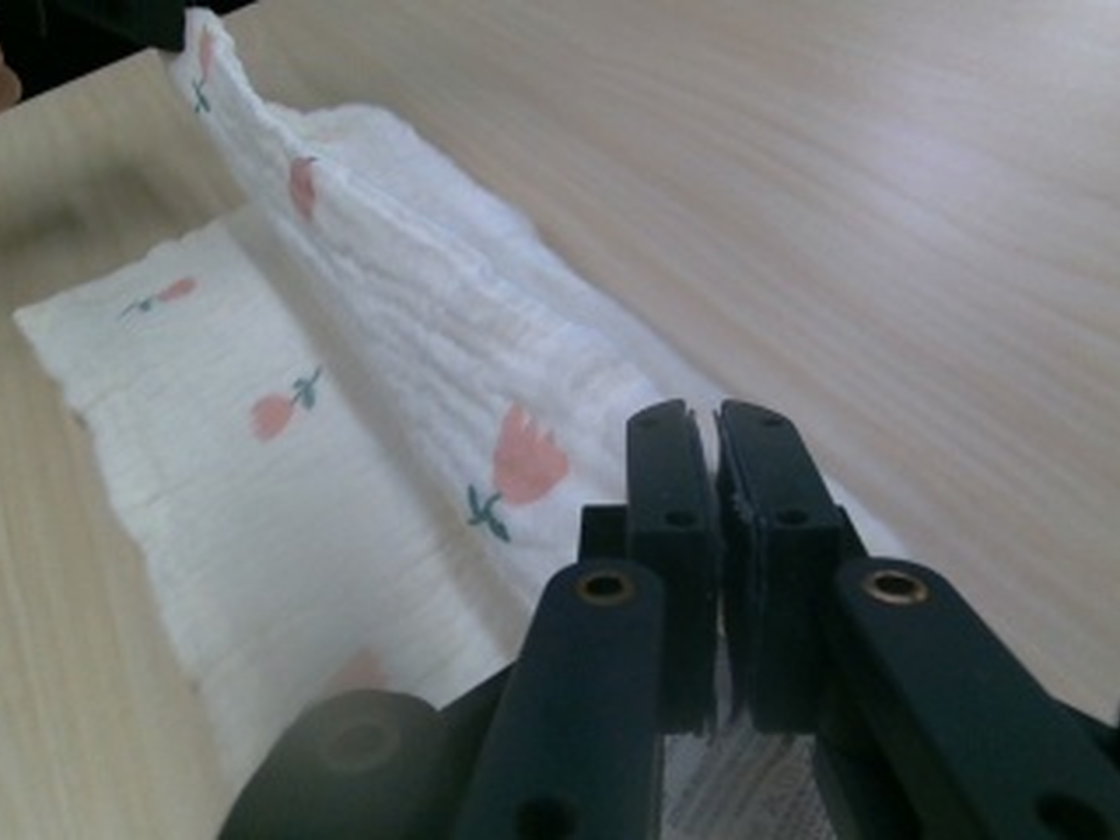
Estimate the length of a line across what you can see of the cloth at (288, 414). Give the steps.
Physical size: about 17.2 cm
Edges: (155, 581), (474, 182)
Size in pixels = sqrt((474 - 155)^2 + (581 - 182)^2) = 511 px
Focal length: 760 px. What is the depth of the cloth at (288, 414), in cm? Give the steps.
Distance = focal length * physical size / size in pixels = 760 * 17.2 / 511 = 25.6 cm
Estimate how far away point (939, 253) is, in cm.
22.6
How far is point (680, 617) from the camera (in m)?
0.08
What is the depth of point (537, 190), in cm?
28.6
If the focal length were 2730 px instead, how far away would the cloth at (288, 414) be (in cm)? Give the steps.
Distance = focal length * physical size / size in pixels = 2730 * 17.2 / 511 = 91.9 cm
